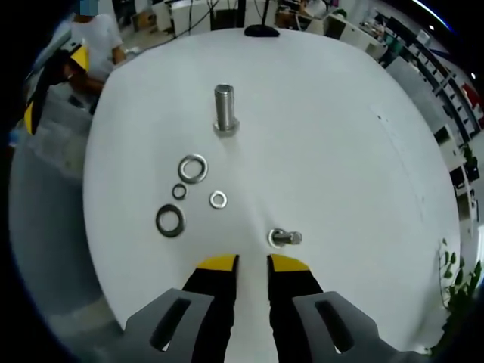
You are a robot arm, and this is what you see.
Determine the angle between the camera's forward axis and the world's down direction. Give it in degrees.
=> ~19 deg
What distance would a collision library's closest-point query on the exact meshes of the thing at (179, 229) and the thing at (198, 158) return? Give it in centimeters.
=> ~2.7 centimeters
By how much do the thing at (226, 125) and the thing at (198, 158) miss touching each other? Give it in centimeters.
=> ~3.3 centimeters
